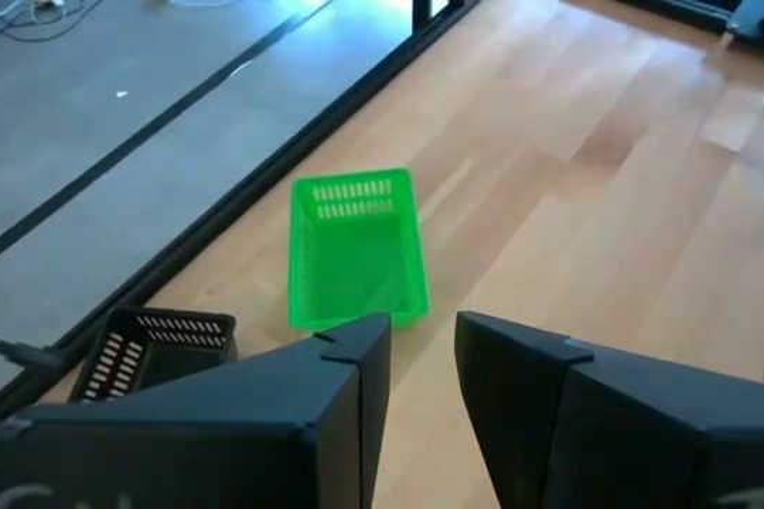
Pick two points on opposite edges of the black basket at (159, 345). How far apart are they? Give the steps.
Actual span ≈ 11.9 cm
Edges: (85, 362), (232, 317)
Span in the image = √((232 - 85)² + (362 - 317)²) = 154 px
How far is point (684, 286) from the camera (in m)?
0.410
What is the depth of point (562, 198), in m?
0.469
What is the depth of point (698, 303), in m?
0.402
